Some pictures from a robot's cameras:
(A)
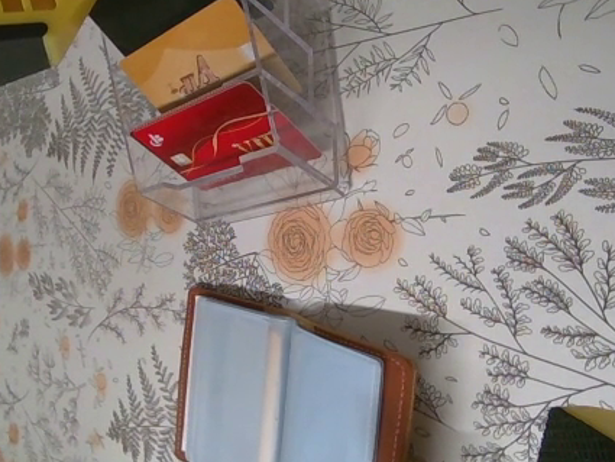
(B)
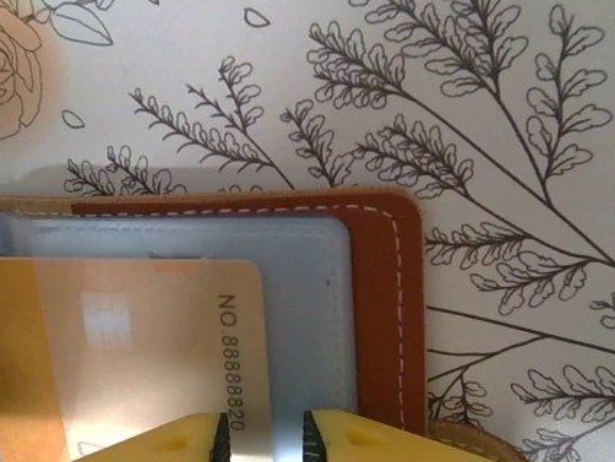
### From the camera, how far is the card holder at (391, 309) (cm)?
About 8.9 centimetres.

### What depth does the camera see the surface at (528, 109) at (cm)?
About 8.1 centimetres.

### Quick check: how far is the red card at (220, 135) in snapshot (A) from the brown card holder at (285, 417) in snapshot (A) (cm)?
About 13.6 centimetres.

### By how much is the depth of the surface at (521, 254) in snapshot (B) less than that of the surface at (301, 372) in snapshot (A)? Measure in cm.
16.9 centimetres.

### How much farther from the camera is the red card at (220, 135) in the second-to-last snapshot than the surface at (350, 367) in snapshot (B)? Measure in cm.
17.5 centimetres.

